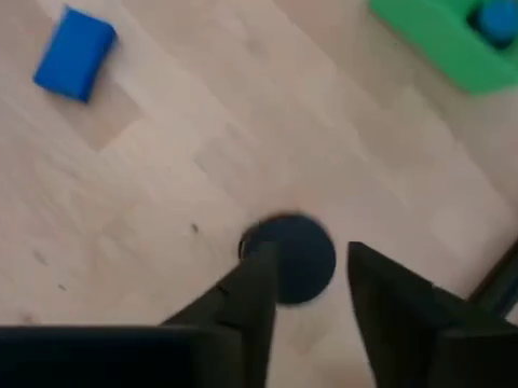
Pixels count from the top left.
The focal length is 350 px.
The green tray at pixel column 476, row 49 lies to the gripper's right.
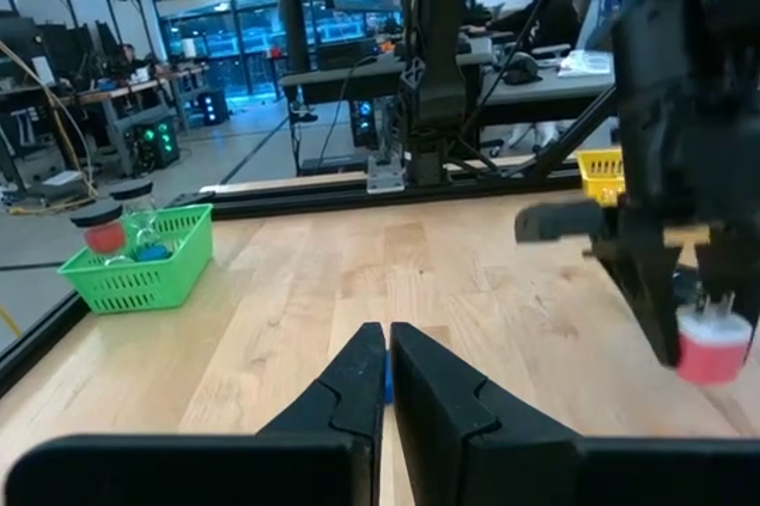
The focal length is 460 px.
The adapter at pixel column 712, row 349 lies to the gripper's right.
